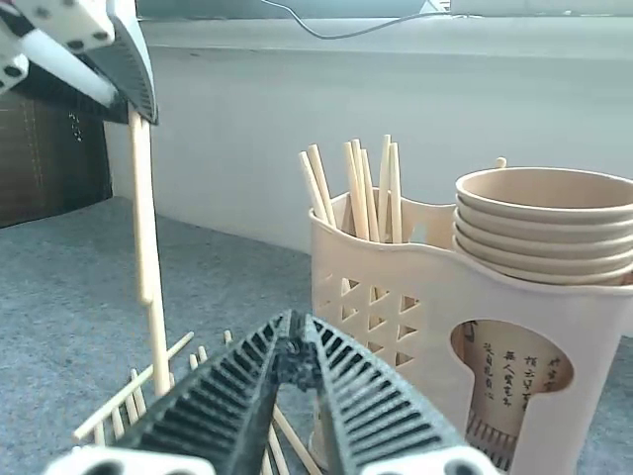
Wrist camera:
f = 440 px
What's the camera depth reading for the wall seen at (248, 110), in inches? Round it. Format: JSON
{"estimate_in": 22}
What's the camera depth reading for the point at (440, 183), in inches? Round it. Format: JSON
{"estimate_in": 19}
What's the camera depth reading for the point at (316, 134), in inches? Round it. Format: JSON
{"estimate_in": 21}
